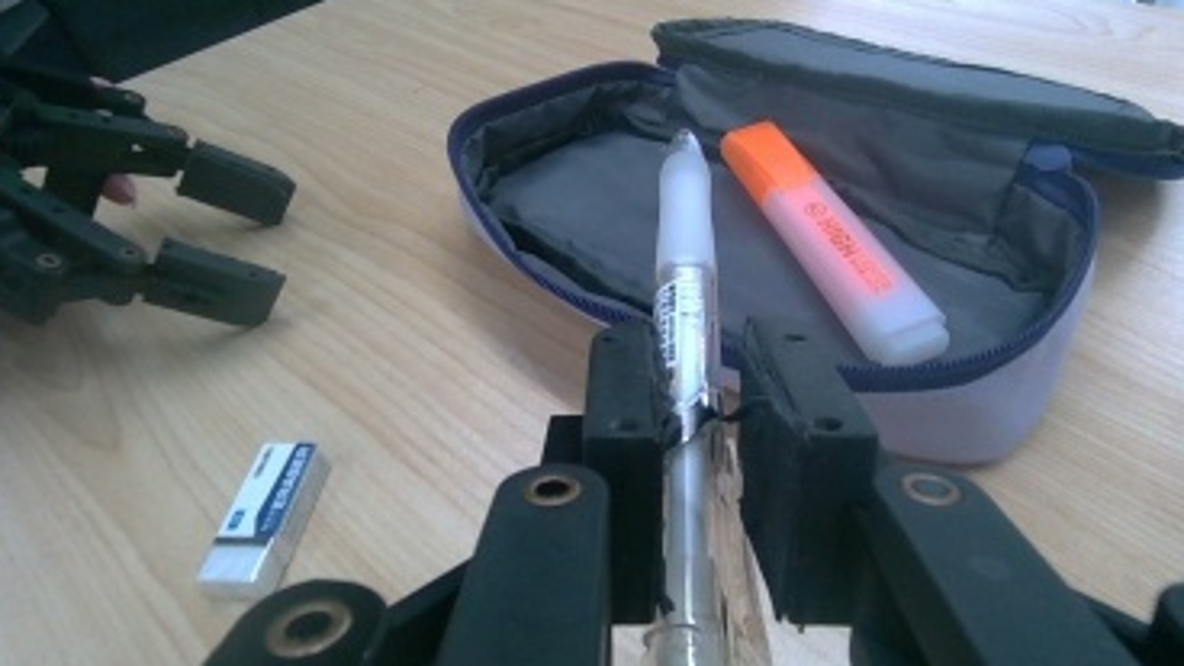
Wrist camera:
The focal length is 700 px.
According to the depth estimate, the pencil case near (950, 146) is 24.7 cm from the camera.
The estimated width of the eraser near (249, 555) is 2.0 cm.
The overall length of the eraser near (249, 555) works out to 4.5 cm.
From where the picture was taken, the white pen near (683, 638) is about 7.8 cm away.
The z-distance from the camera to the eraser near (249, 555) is 18.2 cm.
